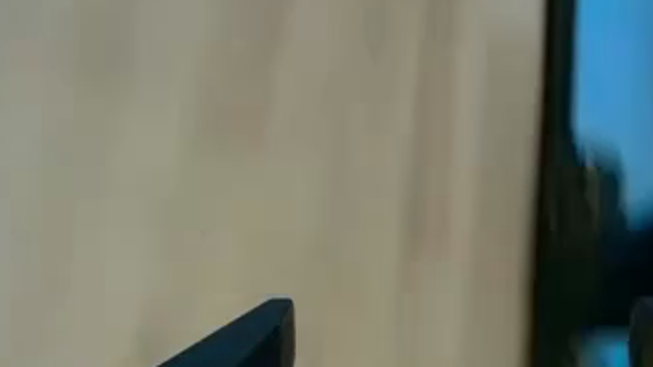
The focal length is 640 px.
Prompt: What is the depth value of the spot at x=96, y=147?
Response: About 375 mm.

Prompt: Not the pixel distance, the real one: how far is the spot at x=6, y=215 from the spot at x=638, y=2?
Response: About 1699 mm.

Prompt: Estimate the camera's range to the spot at x=6, y=215.
Response: About 356 mm.

Prompt: Give me the range from the camera to the spot at x=211, y=266.
Response: About 374 mm.

Prompt: Tell me how far into the scene the spot at x=189, y=302 sits, measured from the camera.
Response: About 366 mm.

